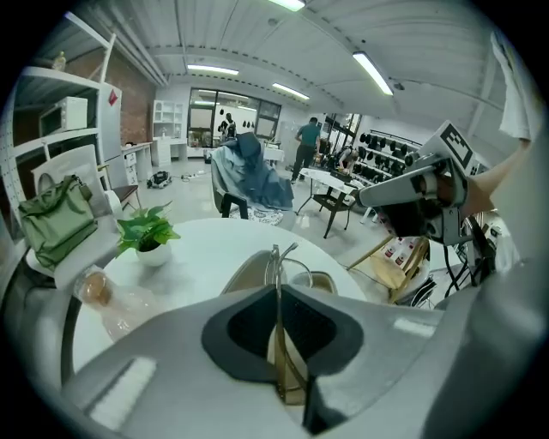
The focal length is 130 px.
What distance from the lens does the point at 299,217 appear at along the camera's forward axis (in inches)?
73.90

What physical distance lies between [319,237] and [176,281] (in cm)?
154.4

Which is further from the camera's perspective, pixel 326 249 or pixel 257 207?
pixel 326 249

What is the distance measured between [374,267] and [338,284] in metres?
0.91

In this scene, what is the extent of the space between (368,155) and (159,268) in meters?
3.96

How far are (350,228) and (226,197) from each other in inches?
75.03

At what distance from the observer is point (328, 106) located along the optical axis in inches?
130.92

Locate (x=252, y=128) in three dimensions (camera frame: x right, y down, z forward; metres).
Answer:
(-0.836, -3.255, 3.946)

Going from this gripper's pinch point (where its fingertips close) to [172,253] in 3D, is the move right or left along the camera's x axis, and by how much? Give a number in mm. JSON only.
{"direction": "left", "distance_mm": 199}

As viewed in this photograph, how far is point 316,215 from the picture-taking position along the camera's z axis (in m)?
2.00

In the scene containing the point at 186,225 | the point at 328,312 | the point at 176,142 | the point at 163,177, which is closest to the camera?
the point at 328,312

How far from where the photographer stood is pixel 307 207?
218.0 cm

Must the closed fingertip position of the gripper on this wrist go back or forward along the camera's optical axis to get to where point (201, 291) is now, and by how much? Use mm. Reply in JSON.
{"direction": "forward", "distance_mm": 54}

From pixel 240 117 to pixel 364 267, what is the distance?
5159 mm

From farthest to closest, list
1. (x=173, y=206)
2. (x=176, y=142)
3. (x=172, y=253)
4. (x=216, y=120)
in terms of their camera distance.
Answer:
(x=216, y=120)
(x=176, y=142)
(x=173, y=206)
(x=172, y=253)

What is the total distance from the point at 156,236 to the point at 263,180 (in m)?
0.73

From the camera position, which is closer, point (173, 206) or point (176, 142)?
point (173, 206)

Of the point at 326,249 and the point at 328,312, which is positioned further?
the point at 326,249

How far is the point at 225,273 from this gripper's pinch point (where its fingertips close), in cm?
13.5

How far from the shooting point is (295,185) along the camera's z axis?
3036 millimetres

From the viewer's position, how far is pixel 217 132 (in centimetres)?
368.5

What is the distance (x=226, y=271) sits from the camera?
8.05 inches

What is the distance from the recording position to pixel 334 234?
1.65 metres

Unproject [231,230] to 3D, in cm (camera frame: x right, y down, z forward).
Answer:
(-10.4, 2.2, 28.9)

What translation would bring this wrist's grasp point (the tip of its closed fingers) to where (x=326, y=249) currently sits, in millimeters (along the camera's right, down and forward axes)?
(555, 267, 1285)

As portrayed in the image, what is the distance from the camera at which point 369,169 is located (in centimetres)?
274.1

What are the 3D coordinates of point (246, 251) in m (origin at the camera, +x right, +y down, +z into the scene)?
(-0.059, 0.061, 0.249)
